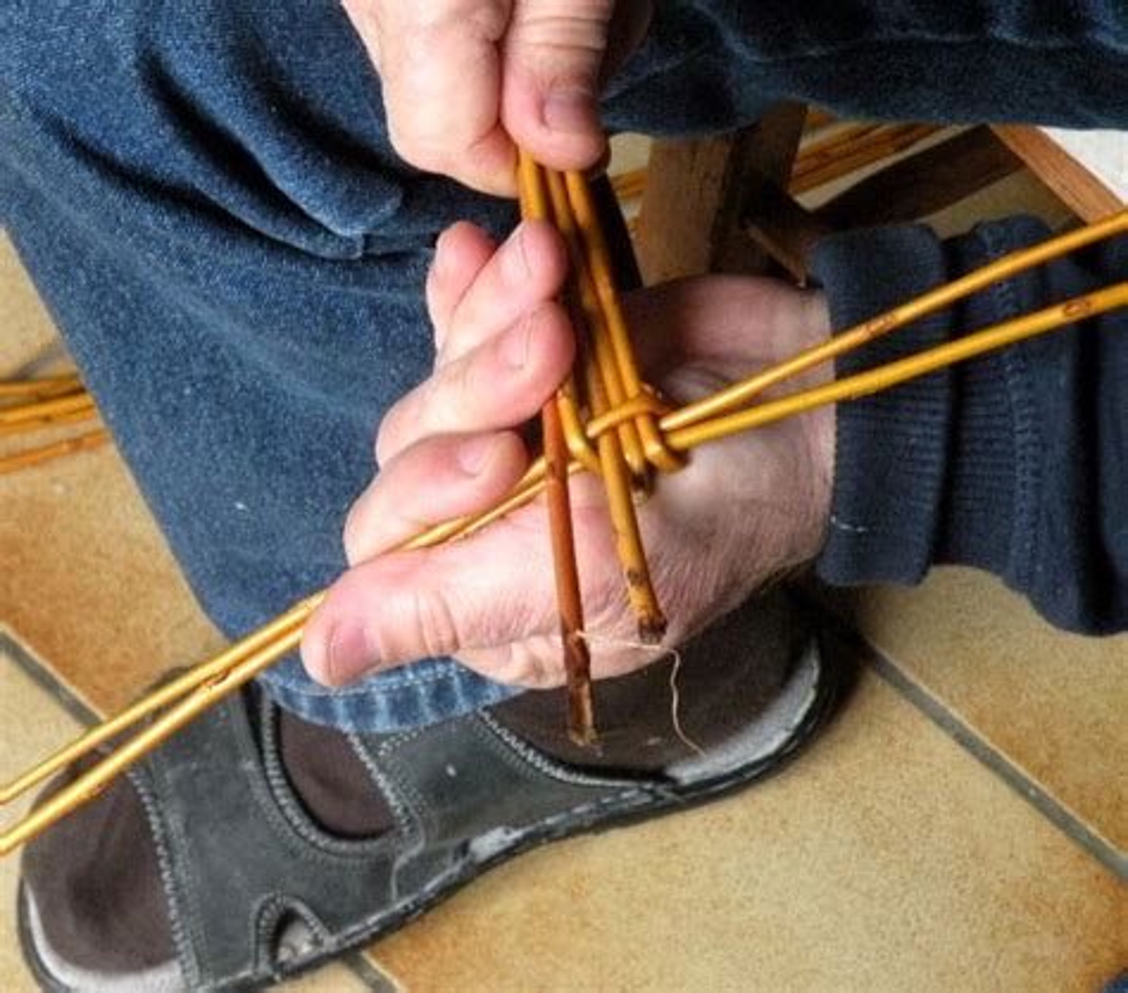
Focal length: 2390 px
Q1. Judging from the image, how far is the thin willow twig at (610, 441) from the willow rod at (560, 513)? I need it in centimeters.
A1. Approximately 3.7 centimeters.

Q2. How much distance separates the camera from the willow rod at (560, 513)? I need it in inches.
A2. Looks like 22.8 inches.

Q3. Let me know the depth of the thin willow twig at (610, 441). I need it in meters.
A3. It's roughly 0.609 meters from the lens.

